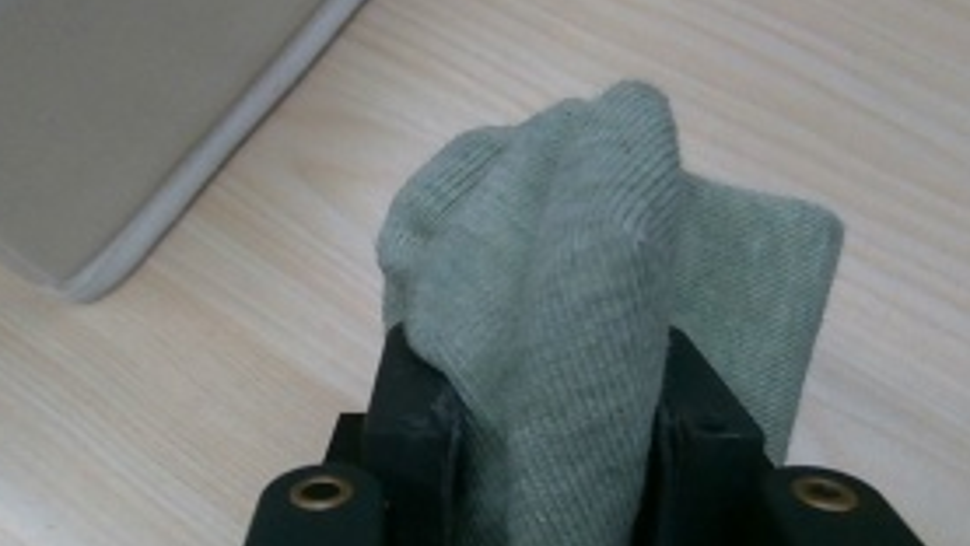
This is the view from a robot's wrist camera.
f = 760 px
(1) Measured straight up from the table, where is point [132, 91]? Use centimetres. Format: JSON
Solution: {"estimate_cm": 4.7}
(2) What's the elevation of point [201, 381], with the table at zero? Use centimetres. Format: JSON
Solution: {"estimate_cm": 0.0}
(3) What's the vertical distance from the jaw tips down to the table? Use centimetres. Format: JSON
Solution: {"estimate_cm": 10.3}
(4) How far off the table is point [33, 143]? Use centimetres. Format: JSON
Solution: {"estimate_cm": 5.8}
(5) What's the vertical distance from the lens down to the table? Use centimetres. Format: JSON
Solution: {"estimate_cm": 21.1}
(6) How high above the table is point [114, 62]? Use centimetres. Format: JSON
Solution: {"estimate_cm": 5.8}
